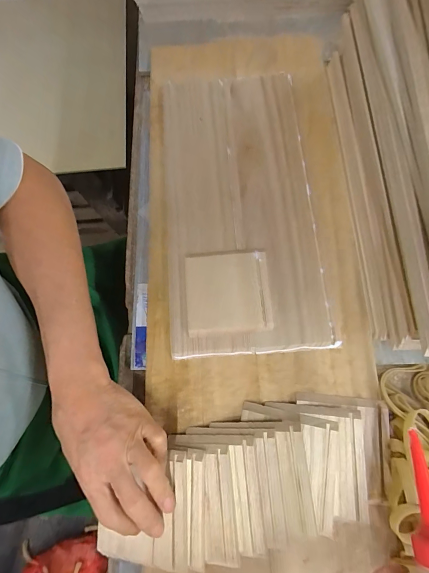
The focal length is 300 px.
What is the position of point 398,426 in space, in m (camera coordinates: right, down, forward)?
(0.190, 0.144, 0.309)

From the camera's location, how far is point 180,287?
0.349 metres

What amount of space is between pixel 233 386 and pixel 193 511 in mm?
117

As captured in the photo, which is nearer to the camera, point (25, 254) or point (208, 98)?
point (25, 254)

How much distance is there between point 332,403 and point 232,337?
0.125 metres

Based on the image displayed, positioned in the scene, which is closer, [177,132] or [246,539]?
[246,539]

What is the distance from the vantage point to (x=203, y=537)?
0.270 meters

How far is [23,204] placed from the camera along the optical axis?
11.01 inches

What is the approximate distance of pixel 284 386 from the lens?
329mm

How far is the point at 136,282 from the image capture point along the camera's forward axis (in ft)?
1.222

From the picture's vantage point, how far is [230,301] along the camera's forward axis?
336 millimetres

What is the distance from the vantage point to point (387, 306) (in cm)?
32.8

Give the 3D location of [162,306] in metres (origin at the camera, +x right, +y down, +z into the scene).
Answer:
(-0.062, 0.023, 0.353)

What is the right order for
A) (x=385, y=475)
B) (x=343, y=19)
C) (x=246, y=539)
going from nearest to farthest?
(x=246, y=539) < (x=385, y=475) < (x=343, y=19)

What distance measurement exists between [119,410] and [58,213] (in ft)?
0.661

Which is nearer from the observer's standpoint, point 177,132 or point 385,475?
point 385,475

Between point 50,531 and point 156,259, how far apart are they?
101.9 centimetres

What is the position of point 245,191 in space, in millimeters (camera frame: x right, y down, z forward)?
(41, -124, 380)

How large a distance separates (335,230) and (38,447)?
46.9 centimetres

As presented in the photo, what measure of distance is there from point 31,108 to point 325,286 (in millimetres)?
1186

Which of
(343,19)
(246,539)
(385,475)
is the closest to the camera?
(246,539)

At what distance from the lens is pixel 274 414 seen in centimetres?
30.8

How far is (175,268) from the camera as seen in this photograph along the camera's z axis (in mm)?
357
